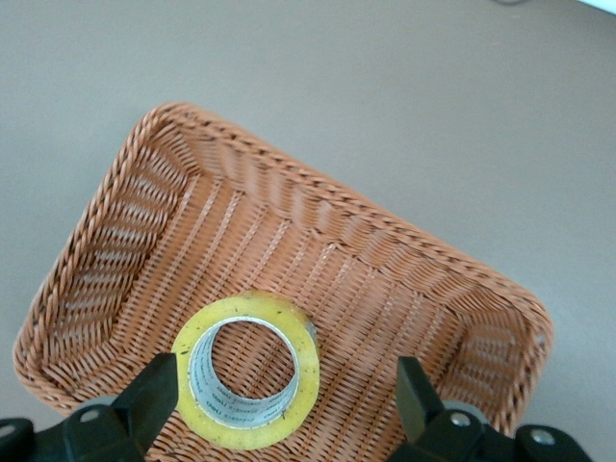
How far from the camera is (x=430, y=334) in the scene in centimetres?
31.9

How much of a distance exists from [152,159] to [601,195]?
385 millimetres

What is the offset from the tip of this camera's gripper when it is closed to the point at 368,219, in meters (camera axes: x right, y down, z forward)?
(0.052, -0.073, 0.108)

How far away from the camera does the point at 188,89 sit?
34.4cm

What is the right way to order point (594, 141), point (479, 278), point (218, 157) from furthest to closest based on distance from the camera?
1. point (594, 141)
2. point (218, 157)
3. point (479, 278)

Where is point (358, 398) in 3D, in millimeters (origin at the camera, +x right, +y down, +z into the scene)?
(41, 142, 321)

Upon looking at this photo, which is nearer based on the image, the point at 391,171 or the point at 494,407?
the point at 494,407

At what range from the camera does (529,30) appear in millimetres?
337

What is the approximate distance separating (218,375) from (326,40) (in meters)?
0.318

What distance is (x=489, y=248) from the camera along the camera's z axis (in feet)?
1.077

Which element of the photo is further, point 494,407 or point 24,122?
point 24,122

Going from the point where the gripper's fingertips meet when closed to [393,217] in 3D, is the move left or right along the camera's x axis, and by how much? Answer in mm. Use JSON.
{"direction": "right", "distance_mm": 70}

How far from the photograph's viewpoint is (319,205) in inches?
11.40

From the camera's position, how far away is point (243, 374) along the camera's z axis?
32.4 cm

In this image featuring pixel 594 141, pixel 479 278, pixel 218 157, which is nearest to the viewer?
pixel 479 278

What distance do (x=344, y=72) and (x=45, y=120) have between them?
0.282m

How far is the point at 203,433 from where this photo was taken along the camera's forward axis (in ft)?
0.896

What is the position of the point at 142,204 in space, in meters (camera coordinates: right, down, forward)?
(-0.139, -0.025, 0.306)

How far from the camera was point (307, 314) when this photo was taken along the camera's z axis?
0.323m

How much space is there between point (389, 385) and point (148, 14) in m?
0.403

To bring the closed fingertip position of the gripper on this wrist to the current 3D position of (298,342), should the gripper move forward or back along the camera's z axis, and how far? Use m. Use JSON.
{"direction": "forward", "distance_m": 0.111}

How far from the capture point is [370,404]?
1.046 feet

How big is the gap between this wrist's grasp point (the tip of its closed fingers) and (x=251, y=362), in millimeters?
173

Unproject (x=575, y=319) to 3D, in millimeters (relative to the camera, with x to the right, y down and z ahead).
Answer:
(231, 73, 323)

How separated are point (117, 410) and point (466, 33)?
15.18 inches

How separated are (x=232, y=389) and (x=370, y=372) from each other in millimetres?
120
